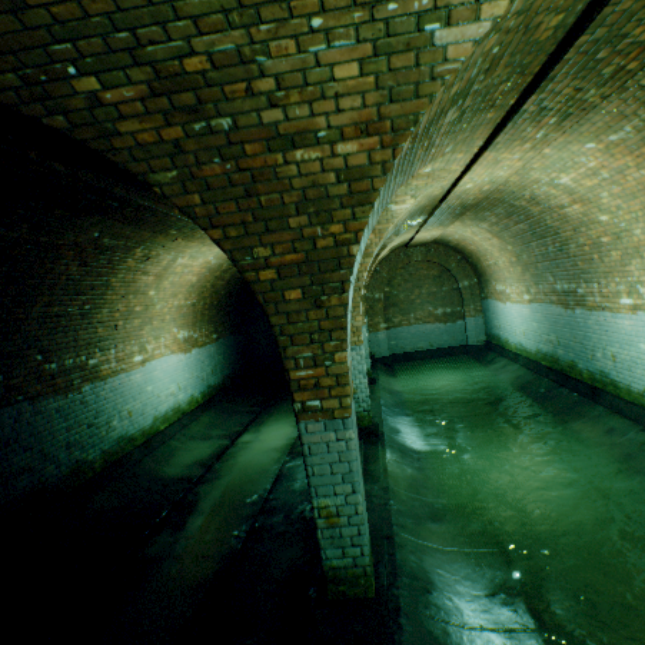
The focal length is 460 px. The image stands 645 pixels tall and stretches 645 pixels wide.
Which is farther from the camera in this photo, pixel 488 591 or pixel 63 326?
pixel 63 326

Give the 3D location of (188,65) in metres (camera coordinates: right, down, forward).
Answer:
(-0.71, -1.37, 2.50)

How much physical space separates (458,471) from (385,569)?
145 inches

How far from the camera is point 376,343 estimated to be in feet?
60.3

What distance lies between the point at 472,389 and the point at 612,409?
5.09 meters

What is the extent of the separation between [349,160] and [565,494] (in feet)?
19.5

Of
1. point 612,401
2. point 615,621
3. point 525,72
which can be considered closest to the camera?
point 525,72

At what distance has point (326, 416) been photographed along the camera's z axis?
3.74 meters

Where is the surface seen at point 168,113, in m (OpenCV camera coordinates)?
(-0.90, -1.22, 2.74)

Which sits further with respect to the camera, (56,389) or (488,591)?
(56,389)

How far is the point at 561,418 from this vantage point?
29.7ft

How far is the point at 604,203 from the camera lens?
22.5 feet

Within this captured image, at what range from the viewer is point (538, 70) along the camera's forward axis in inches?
145

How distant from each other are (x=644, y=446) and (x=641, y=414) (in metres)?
0.78

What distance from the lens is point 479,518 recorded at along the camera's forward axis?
5.88 meters

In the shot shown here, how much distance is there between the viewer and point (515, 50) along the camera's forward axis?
10.1ft

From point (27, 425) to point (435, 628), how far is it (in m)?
6.27

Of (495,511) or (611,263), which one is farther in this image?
(611,263)

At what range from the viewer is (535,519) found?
5880mm

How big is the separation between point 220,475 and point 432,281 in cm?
1217

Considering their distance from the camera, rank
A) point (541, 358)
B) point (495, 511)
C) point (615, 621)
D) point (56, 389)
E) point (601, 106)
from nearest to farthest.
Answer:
1. point (615, 621)
2. point (601, 106)
3. point (495, 511)
4. point (56, 389)
5. point (541, 358)

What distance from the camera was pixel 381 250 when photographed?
12665 mm

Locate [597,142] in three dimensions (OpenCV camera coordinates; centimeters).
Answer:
(333, -218, 547)
